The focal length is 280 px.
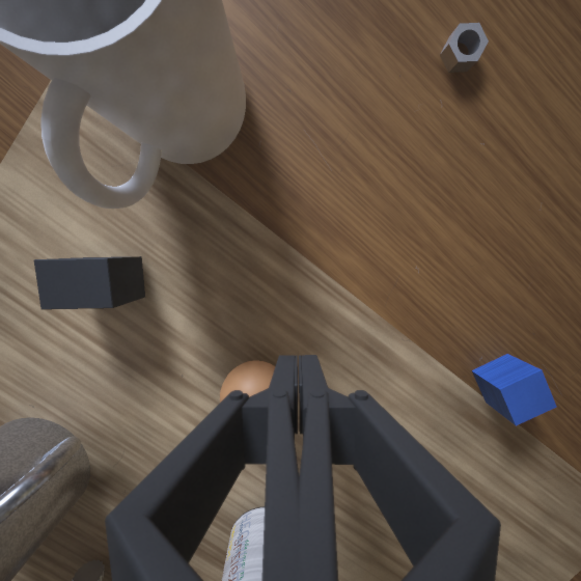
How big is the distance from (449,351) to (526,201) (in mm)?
108

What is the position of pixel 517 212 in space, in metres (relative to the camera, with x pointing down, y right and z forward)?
(-0.050, 0.146, 0.183)

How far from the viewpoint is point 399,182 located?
0.18 m

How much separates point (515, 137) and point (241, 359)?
0.737ft

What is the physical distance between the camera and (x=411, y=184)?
0.18 meters

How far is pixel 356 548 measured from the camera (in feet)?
0.72

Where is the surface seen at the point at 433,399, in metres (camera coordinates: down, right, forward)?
(0.077, 0.101, 0.201)

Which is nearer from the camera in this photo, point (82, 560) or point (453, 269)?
point (453, 269)

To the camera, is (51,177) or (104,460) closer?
(51,177)

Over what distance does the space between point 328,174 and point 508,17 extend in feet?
0.45

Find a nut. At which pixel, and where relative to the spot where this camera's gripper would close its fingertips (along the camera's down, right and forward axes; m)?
[470, 40], offset (-0.187, 0.100, 0.020)

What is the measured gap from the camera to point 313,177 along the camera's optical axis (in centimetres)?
17.9

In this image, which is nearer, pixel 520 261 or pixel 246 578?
pixel 246 578

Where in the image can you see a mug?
[130, 81]

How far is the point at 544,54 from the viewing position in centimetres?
17.0

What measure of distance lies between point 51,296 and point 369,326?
186 mm

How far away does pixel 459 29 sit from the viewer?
6.23 inches

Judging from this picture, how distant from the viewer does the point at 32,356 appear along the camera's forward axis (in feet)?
0.63

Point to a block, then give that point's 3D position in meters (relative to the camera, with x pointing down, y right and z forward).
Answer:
(89, 282), at (-0.004, -0.106, 0.150)

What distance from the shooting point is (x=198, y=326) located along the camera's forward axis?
7.53 inches
